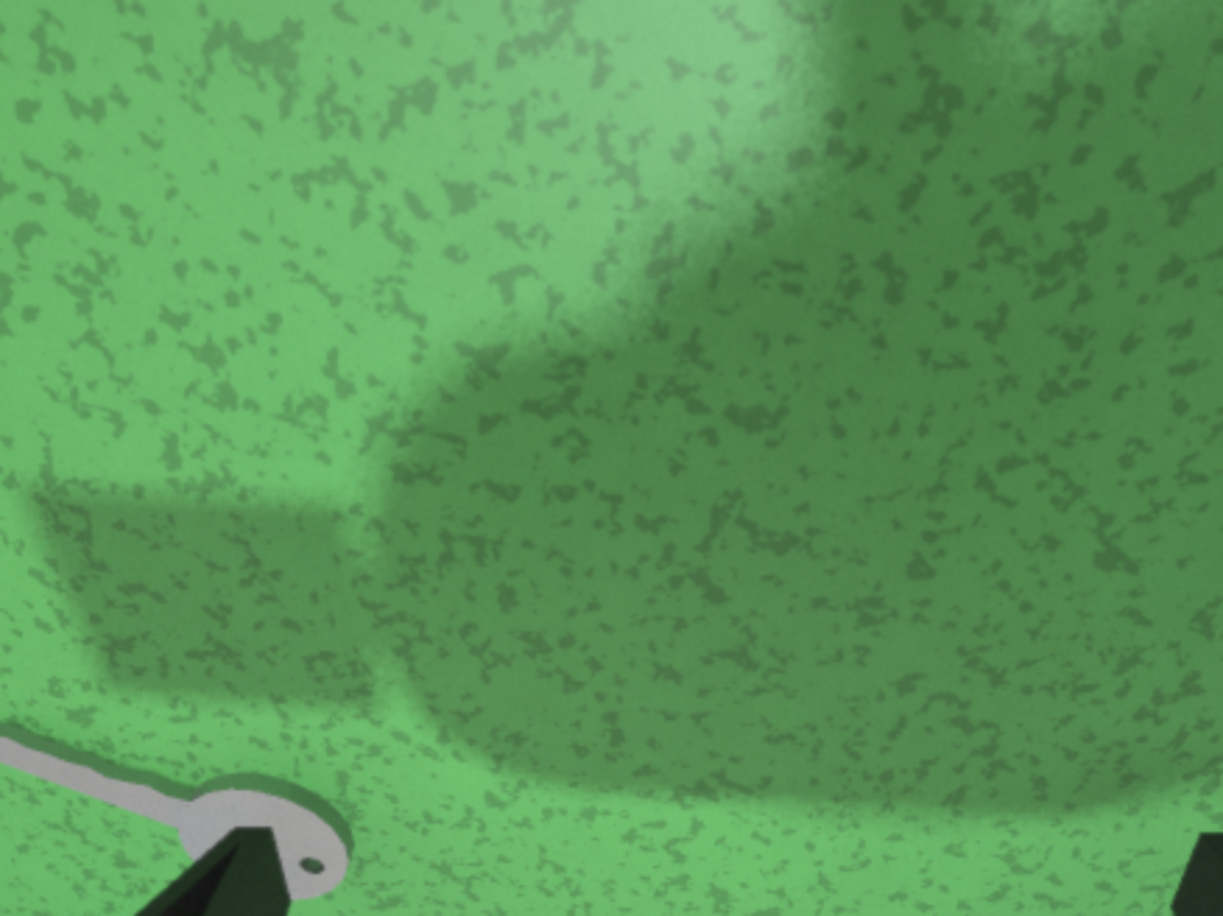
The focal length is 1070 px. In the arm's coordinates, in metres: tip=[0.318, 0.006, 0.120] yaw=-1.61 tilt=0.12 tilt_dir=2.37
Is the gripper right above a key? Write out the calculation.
Key: pixel (199, 811)
Spot straight below the gripper: (739, 695)
Gap right in the picture ≈ -0.080 m
Gap up in the picture ≈ -0.027 m
Picture right, in the arm's axes = (cos(yaw), sin(yaw)) = (cos(-1.61), sin(-1.61)) = (-0.039, -0.999)
Picture up, in the arm's axes = (-sin(yaw), cos(yaw)) = (0.999, -0.039)
Move = gap right × picture right + gap up × picture up = -0.080 × (-0.039, -0.999) + (-0.027) × (0.999, -0.039) = (-0.024, 0.081) m
Target = tip + move = (0.318, 0.006) + (-0.024, 0.081) = (0.294, 0.087) m
Length of the move = √((-0.024)² + 0.081²) = 0.084 m
Lined up (within 0.02 m)? 0.084 ≥ 0.02, so no
